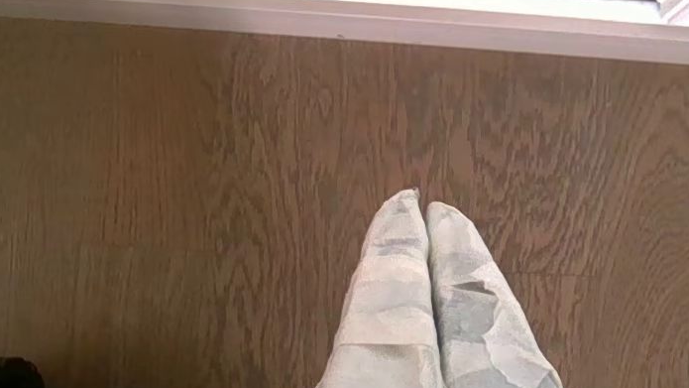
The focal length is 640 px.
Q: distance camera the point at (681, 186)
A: 65.7 cm.
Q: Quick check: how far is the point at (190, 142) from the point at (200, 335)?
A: 19.6 cm.
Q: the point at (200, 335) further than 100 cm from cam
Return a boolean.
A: False
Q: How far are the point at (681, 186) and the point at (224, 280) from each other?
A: 48.2 cm.
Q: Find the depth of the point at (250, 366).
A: 63.5 cm.
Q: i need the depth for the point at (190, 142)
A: 66.1 cm.
